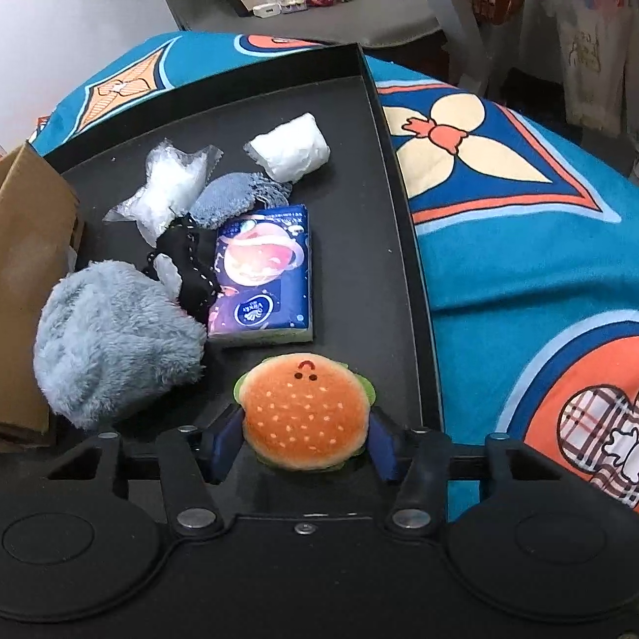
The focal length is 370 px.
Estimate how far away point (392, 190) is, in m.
0.191
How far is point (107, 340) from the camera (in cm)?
13.2
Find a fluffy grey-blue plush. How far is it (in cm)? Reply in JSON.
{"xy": [113, 344], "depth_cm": 13.2}
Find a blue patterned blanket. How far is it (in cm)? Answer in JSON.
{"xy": [540, 246], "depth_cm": 16.5}
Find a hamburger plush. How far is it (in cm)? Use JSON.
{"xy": [304, 408], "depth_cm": 11.8}
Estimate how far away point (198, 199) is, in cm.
19.9
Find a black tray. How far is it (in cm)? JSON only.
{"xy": [344, 197], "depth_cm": 20.1}
